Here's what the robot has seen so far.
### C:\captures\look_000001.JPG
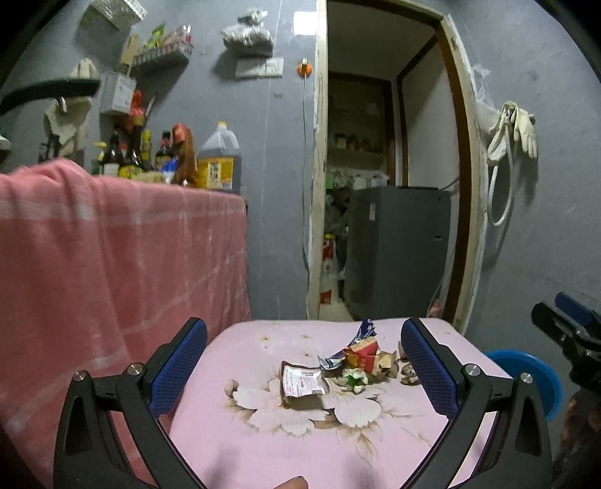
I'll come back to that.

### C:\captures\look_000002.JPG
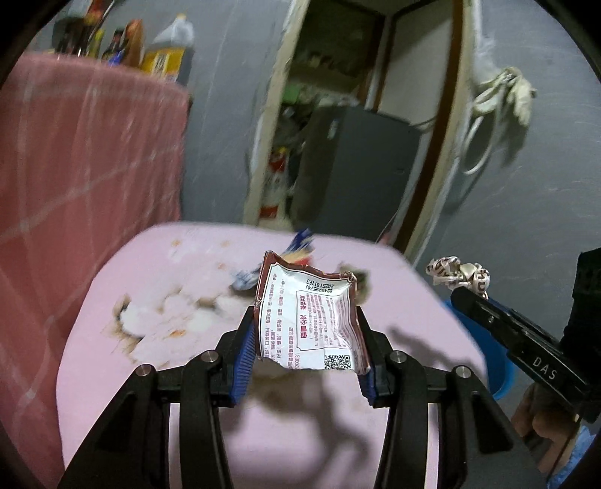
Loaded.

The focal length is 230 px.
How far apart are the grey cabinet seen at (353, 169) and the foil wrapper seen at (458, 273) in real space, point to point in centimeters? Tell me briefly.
That's roughly 102.8cm.

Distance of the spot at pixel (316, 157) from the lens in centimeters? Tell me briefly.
It's roughly 122.0cm from the lens.

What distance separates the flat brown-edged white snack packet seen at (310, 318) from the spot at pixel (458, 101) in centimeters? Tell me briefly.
roughly 104.8cm

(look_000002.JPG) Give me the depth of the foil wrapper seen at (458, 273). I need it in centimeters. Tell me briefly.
That's 14.7cm.

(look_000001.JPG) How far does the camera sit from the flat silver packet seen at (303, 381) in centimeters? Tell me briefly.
Around 23.1cm.

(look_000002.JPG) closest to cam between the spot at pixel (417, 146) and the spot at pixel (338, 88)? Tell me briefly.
Closer: the spot at pixel (417, 146)

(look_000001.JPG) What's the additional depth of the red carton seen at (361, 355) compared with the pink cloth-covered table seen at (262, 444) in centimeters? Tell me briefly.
That's about 10.1cm.

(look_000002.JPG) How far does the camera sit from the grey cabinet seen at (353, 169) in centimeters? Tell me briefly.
Close to 107.1cm.

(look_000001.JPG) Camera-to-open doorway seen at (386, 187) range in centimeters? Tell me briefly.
It's 108.6cm away.

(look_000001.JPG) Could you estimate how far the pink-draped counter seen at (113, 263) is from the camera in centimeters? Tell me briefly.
Close to 14.2cm.

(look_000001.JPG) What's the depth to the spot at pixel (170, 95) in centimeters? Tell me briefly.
Roughly 62.2cm from the viewpoint.

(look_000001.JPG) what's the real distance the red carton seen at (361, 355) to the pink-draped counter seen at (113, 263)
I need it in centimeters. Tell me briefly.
Just about 28.4cm.

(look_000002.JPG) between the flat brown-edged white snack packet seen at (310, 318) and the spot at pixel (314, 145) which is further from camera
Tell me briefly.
The farther one is the spot at pixel (314, 145).

